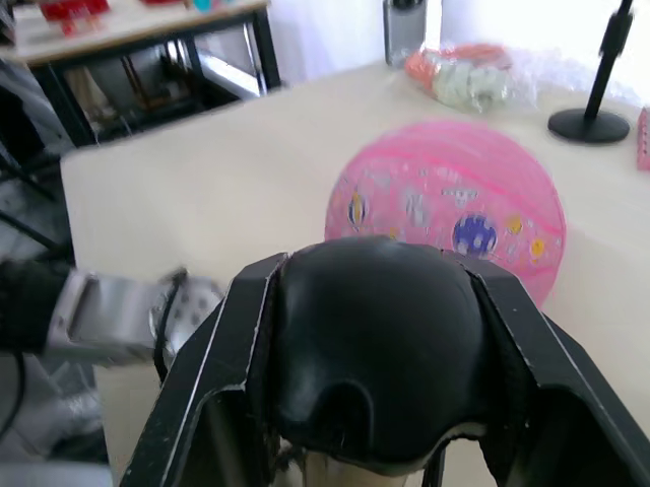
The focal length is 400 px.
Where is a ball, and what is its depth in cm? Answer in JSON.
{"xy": [450, 185], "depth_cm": 23.8}
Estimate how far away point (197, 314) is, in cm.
26.8
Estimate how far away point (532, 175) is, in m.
0.253
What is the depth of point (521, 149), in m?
0.267
